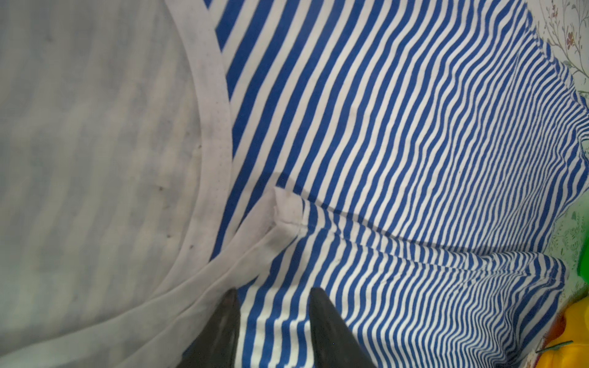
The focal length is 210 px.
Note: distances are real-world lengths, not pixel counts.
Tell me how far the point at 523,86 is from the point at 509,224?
0.101 metres

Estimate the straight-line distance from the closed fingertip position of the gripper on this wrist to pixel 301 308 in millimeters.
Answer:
18

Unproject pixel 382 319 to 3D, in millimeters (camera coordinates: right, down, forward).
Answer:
(66, 84, 134)

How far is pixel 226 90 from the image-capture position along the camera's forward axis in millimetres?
80

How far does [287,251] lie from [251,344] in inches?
1.80

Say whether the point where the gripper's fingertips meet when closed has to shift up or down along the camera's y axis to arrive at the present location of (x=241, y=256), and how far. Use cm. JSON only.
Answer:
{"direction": "up", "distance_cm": 2.0}

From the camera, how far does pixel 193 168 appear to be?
7.9 cm

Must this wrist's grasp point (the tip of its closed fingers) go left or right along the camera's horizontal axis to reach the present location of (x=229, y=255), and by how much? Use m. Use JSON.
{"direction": "left", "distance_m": 0.022}

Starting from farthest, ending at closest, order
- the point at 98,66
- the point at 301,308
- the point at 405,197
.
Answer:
the point at 405,197
the point at 301,308
the point at 98,66

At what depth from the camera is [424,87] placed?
119 mm

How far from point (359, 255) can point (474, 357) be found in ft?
0.624

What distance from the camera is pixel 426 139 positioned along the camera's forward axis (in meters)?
0.128

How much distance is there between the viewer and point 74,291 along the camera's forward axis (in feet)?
0.230

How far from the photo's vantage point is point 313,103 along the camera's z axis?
95 millimetres

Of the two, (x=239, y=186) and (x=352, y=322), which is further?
(x=352, y=322)

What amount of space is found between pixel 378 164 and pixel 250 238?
0.080 metres

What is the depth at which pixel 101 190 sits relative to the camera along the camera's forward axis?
68mm

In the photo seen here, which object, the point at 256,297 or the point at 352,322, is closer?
the point at 256,297

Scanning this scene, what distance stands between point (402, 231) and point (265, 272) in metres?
0.094

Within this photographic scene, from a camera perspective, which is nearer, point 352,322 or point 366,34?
point 366,34

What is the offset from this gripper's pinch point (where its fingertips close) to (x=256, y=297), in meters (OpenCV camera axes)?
(-0.012, 0.000, 0.002)

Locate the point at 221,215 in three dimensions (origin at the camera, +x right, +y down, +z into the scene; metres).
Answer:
(-0.025, 0.013, 0.085)

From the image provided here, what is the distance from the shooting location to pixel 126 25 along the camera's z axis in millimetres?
65

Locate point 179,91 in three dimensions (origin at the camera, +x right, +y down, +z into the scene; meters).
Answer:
(-0.037, -0.031, 0.075)

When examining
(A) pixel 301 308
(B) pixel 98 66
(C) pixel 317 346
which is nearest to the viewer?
(B) pixel 98 66

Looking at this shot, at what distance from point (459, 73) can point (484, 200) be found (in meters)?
0.094

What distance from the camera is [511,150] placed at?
0.156 meters
